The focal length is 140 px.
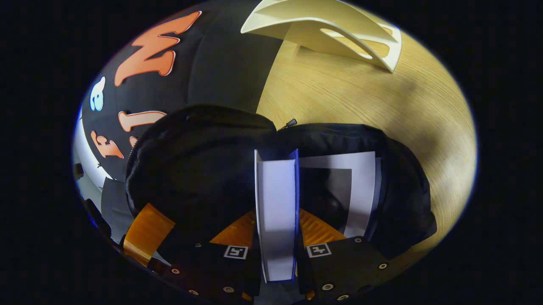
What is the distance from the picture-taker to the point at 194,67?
0.314 metres

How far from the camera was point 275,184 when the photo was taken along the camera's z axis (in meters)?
0.110

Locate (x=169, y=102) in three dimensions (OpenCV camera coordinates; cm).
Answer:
(-40.1, -23.8, 37.7)

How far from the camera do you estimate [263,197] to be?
0.354 feet

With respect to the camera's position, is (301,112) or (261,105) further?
(261,105)

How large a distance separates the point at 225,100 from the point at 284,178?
1.704ft

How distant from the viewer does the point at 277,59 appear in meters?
0.397

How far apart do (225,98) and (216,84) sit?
0.080 meters

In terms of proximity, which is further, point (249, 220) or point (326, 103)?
point (326, 103)

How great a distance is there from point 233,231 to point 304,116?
28.2 centimetres

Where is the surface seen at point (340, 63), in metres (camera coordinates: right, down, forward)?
(0.124, -0.192, 0.169)

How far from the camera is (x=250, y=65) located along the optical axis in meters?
0.405

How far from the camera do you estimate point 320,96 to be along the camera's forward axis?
23.6 cm

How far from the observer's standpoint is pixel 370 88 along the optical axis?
0.440 ft

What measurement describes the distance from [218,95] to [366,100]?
50.8cm

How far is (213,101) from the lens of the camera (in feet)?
1.550

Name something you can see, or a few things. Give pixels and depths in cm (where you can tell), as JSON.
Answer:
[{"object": "schoolbag", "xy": [203, 170]}, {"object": "white book", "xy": [278, 212], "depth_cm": 10.4}]

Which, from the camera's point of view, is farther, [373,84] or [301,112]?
[301,112]
